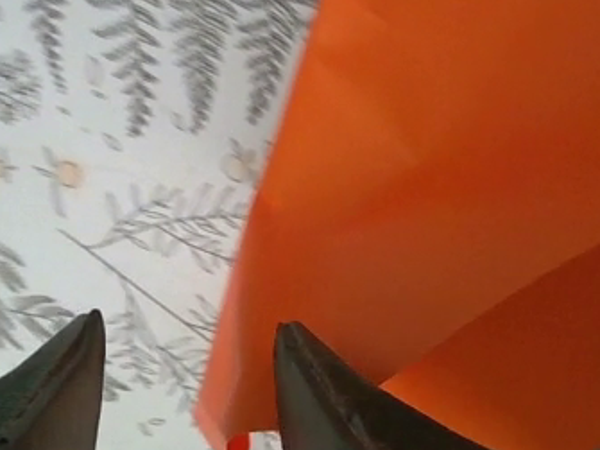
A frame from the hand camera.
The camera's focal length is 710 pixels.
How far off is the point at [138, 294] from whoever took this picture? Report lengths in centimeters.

21.7

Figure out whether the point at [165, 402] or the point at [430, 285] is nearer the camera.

point at [430, 285]

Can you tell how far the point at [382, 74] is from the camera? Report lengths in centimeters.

18.1

